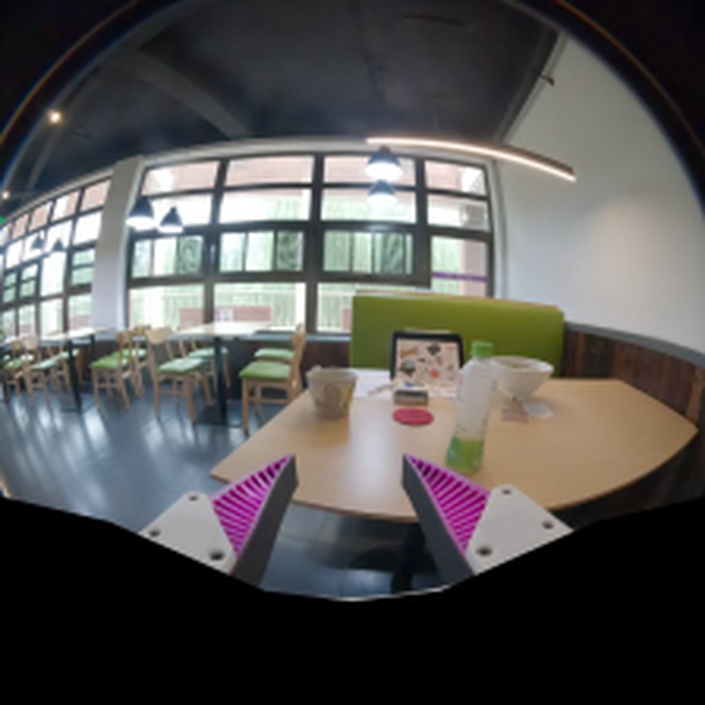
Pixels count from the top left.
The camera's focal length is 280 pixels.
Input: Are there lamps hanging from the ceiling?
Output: Yes, several lamps hang from the ceiling.
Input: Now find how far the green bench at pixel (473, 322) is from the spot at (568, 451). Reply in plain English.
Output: My estimate is 1.1m.
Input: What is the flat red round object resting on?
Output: The wooden table
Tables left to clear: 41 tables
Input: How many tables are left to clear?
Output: 41 tables
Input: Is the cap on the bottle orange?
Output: No, the cap is green.
